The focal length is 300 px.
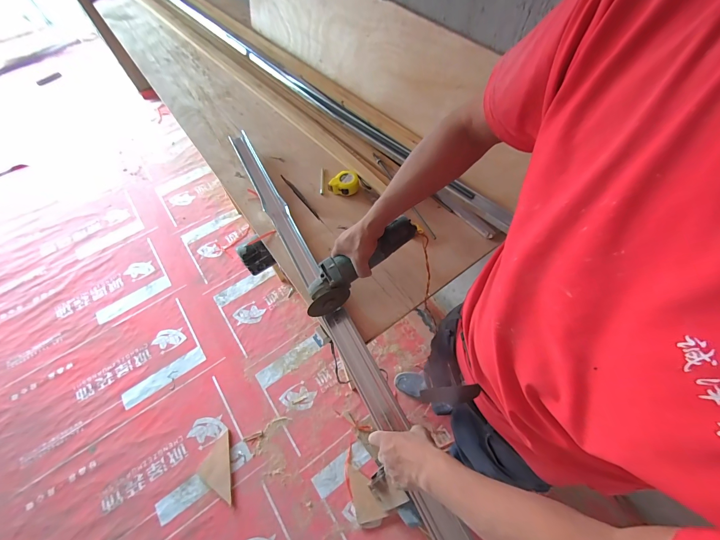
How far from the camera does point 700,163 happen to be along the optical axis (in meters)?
0.166

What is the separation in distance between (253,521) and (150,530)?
41.0 cm

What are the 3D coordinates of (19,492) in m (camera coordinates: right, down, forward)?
(-1.438, 0.941, 1.279)

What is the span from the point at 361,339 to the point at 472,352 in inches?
10.78

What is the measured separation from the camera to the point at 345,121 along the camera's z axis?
40.01 inches

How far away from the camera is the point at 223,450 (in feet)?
4.362

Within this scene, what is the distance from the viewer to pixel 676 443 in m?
0.201

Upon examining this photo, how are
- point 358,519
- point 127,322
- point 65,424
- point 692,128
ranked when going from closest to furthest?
point 692,128 → point 358,519 → point 65,424 → point 127,322

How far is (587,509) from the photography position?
59.1 cm

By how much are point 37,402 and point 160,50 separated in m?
1.872

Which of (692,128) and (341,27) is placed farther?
(341,27)

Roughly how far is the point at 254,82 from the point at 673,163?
1410mm

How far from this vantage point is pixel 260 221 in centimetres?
85.6

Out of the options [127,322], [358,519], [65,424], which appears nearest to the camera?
[358,519]

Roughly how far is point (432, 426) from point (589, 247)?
1337mm

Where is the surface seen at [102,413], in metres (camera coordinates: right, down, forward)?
(-1.223, 0.681, 1.440)

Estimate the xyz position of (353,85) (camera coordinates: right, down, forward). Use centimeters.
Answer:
(-2.3, -64.2, 105.1)

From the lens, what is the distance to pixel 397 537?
3.871 ft

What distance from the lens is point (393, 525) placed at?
120.1 centimetres

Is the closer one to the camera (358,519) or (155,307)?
(358,519)

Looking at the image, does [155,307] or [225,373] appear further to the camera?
[155,307]

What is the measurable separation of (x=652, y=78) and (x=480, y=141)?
0.255 meters

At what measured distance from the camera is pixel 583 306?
25.8 cm
